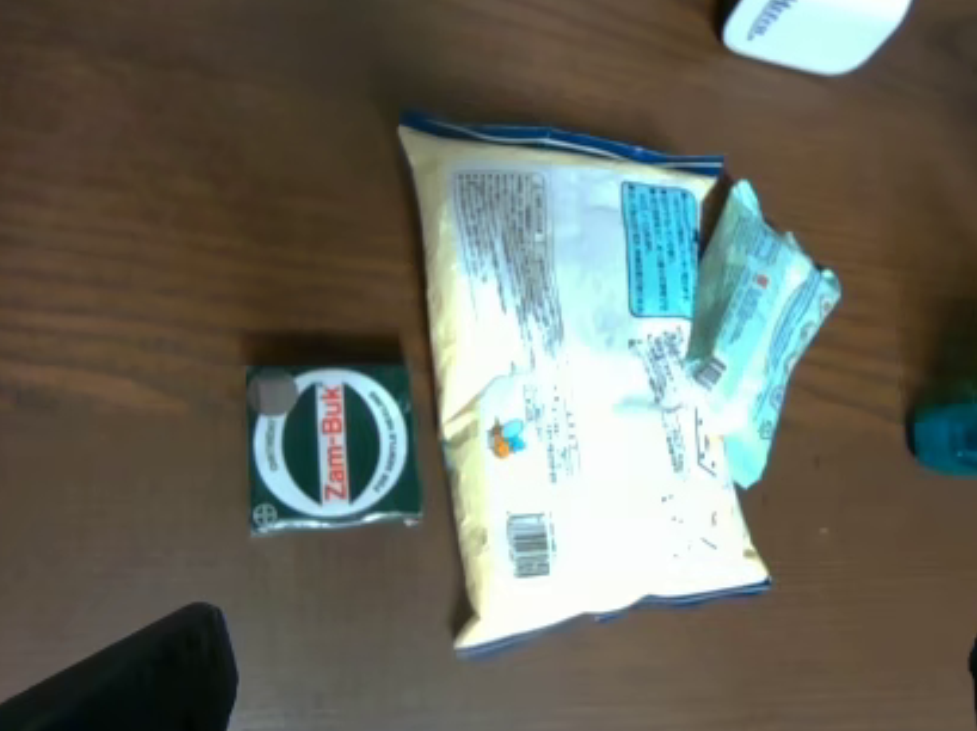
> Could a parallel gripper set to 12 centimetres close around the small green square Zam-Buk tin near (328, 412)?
Yes.
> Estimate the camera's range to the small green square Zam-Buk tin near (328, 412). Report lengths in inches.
11.5
